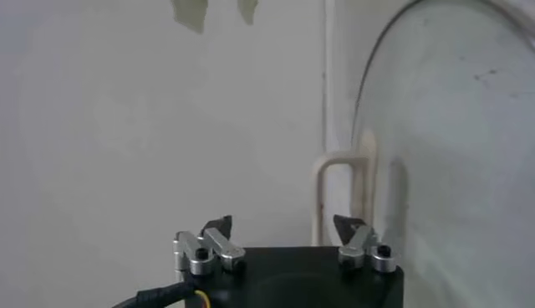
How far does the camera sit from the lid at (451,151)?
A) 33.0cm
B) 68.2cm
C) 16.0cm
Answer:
C)
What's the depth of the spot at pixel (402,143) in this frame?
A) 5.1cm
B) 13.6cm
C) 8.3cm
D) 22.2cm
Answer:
D)
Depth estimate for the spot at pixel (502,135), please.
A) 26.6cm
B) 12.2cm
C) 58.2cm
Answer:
B)
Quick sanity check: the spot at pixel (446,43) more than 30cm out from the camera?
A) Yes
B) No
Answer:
B)
